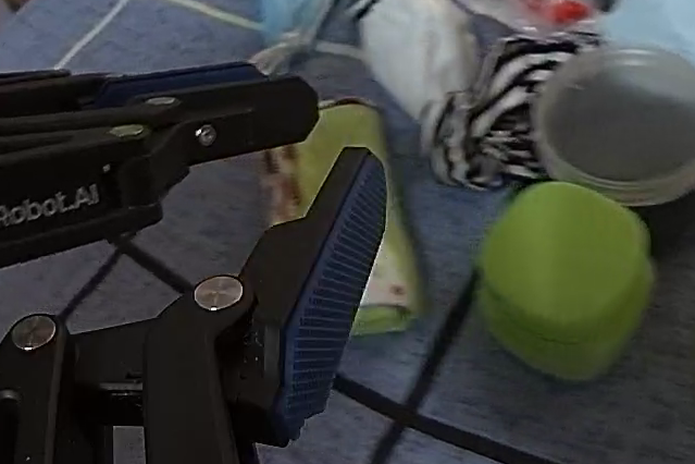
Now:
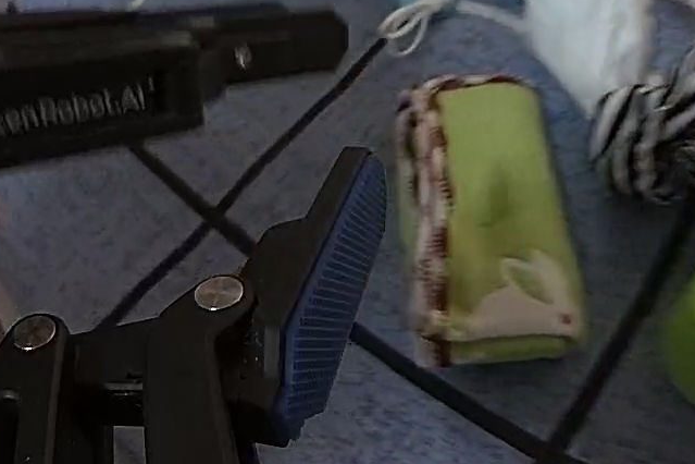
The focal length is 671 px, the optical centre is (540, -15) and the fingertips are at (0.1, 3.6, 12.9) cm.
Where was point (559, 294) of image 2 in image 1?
[391, 271]
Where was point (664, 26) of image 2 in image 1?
[483, 41]
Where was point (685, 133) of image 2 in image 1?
[493, 128]
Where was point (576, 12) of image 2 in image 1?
[398, 37]
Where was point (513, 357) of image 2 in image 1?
[366, 332]
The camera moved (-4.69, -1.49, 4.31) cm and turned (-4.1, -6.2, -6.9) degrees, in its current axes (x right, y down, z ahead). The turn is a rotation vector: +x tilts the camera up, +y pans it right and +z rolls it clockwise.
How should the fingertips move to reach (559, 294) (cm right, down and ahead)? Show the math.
In image 1: (391, 271)
Lens distortion: too large to triangulate
Estimated depth ≈ 19.5 cm
Right of the camera ≈ 0.6 cm
Down from the camera ≈ 9.7 cm
From the fingertips = (right, down, depth) − fingertips = (0.6, 9.7, 19.5) − (0.1, 3.6, 12.9) = (0.5, 6.1, 6.6) cm
Would the fingertips close on that exact spot? no
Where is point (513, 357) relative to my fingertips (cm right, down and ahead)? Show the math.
In image 1: (366, 332)
Lens distortion: large, but it has little effect on this depth
Corrected for the turn = (366, 332) rotated by (4.1, 6.2, 6.9) degrees = (411, 248)
Parallax in y = 248 − 357 = -109 px
Pixels from centre = 248 − (-15) = 263 px
Depth = (focal length × move down − pixels from centre × move ahead) ÷ parallax = (671 × (-1.49) − 263 × 4.31) ÷ (-109) = (-999.79 − 1133.53) ÷ (-109) = -2133.32 ÷ (-109) = 19.6 cm
Right of the camera ≈ -0.9 cm
Down from the camera ≈ 12.2 cm
From the fingertips = (right, down, depth) − fingertips = (-0.9, 12.2, 19.6) − (0.1, 3.6, 12.9) = (-1.0, 8.6, 6.7) cm
Would the fingertips close on that exact spot? no
